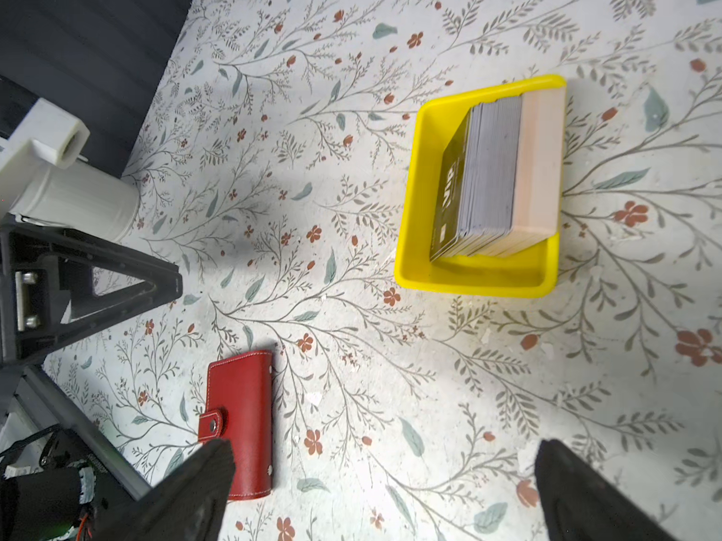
(1) Turning the photo upside down by flipping it top to bottom, on which side would the red card holder at column 236, row 419 appear, right or left?
Solution: left
(2) If the goal is to get the yellow tray at column 522, row 275 nearer the photo's vertical midline, should I tap its left or right side?
Solution: right
(3) If this photo were rotated 90 degrees counterclockwise, would the red card holder at column 236, row 419 end up nearer the bottom or top?
Solution: bottom
